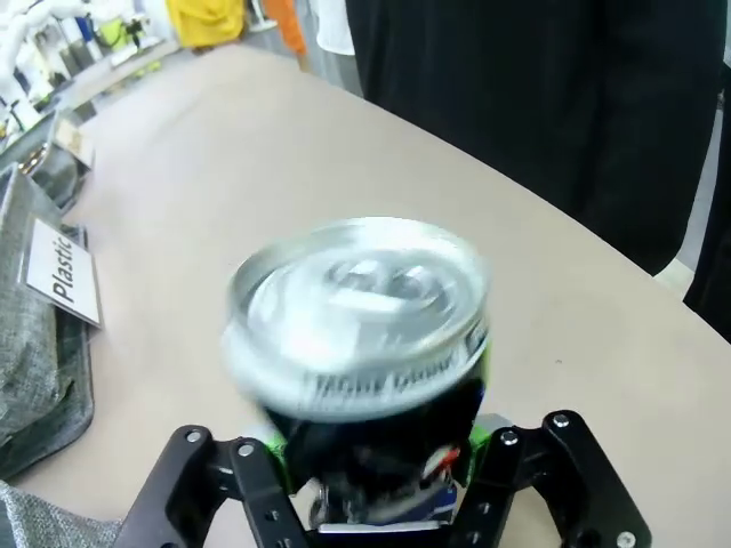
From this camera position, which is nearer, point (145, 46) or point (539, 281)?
point (539, 281)

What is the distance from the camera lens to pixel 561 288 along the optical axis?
235 mm

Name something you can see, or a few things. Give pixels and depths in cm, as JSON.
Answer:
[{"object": "can", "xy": [362, 344], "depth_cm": 9.3}]

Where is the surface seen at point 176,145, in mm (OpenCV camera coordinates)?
(-242, -174, 470)

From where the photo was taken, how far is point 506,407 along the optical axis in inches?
7.71

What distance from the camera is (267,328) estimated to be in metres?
0.099

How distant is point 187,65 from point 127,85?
1.440m

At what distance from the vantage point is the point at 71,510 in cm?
19.0

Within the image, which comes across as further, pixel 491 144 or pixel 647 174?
pixel 491 144

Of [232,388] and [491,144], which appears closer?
[232,388]

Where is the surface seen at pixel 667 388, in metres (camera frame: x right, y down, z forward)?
(0.164, 0.058, 0.177)

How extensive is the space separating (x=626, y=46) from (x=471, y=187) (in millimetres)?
175

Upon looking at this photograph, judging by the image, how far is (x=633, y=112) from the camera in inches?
10.42

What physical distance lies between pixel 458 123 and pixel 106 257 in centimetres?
37.2

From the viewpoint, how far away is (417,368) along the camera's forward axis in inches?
3.57

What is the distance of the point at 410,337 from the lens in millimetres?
93

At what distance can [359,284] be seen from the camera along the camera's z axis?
0.351ft

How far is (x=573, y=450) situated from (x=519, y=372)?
0.119m
